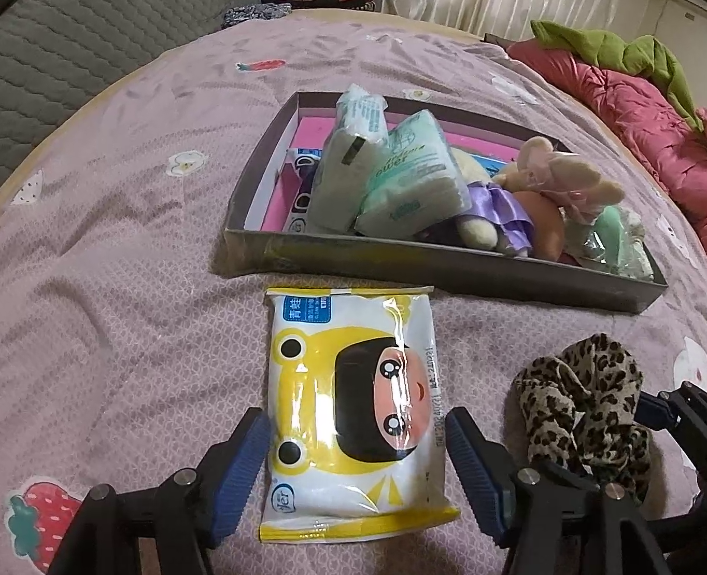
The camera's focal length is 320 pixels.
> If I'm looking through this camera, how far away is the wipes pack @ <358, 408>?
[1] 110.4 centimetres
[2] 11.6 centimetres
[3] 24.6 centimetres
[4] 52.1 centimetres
2
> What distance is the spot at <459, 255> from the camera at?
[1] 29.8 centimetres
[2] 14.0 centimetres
2
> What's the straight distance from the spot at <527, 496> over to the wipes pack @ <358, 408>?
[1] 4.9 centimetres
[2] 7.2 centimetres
2
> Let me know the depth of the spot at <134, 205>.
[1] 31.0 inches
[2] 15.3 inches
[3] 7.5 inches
3
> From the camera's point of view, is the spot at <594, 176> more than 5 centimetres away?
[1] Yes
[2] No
1
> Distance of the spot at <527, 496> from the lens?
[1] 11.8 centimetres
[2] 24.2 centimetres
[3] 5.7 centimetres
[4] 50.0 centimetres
3
